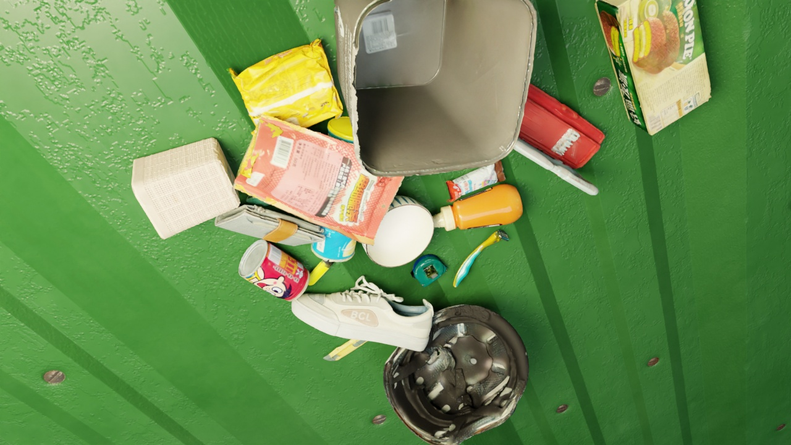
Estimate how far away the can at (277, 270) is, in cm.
88.5
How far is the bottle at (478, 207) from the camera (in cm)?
93.4
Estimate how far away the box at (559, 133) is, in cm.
87.3
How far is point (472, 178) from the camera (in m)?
0.905
